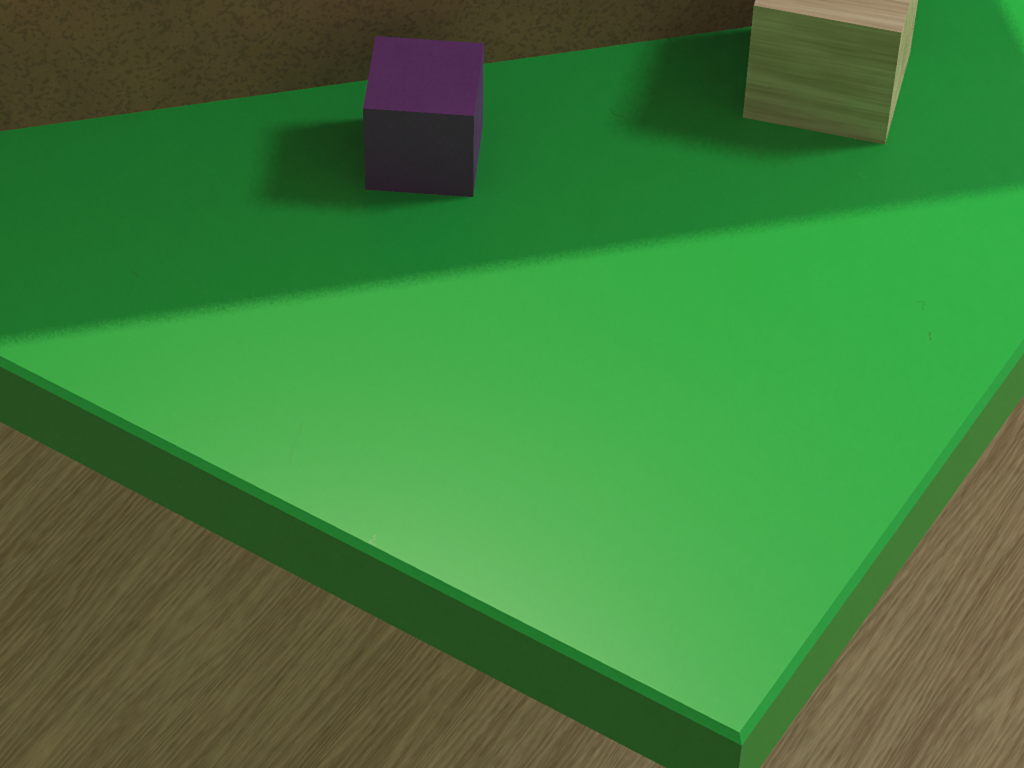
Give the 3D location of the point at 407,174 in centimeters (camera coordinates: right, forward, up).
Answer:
(-3.2, 89.2, 6.4)

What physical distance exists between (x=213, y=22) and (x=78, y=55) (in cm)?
4.2

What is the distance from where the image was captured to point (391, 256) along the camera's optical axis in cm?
87.8

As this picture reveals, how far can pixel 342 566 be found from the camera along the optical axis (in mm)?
813

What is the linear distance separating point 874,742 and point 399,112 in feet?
2.635

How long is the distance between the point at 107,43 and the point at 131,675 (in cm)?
77.0

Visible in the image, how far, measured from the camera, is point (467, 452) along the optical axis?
825mm

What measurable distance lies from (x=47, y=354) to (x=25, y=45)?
0.104 metres

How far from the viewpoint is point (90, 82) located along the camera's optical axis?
90.7cm

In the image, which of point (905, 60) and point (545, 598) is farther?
point (905, 60)

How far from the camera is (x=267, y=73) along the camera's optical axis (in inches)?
36.26

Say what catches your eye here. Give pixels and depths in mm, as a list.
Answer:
- block [423, 116]: 874 mm

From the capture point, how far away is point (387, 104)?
875 mm

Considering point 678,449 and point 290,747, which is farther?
point 290,747

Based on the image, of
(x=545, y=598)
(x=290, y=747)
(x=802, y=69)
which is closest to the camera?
(x=545, y=598)

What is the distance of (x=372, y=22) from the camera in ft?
3.004

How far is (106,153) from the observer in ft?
2.976

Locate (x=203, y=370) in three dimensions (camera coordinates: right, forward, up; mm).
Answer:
(-89, 845, 4)
